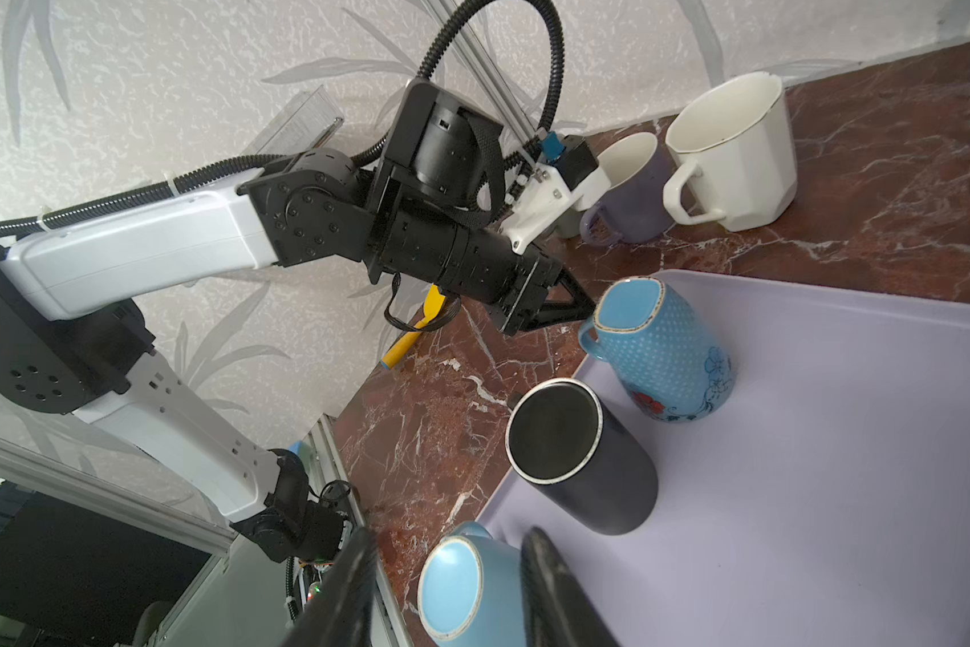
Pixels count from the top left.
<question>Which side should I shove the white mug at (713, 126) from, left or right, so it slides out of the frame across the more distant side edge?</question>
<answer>Right</answer>
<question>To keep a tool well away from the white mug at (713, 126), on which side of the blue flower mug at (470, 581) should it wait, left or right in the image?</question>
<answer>Left</answer>
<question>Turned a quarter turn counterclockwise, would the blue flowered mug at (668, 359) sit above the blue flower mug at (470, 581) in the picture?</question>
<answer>Yes</answer>
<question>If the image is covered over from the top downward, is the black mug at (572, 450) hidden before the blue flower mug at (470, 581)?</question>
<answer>Yes</answer>
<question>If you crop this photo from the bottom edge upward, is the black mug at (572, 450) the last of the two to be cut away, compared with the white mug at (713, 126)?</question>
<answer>No</answer>
